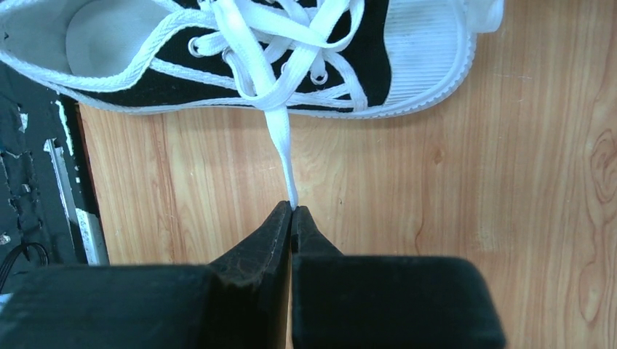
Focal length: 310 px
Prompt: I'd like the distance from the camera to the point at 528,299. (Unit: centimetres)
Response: Approximately 21.6 centimetres

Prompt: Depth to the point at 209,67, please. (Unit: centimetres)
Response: Approximately 14.4 centimetres

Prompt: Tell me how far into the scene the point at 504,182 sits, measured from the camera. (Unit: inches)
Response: Approximately 8.0 inches

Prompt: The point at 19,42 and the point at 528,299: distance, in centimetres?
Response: Approximately 33.7 centimetres

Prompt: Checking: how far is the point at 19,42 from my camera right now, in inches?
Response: Approximately 5.9 inches

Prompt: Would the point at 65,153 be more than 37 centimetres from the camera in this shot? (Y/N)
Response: N

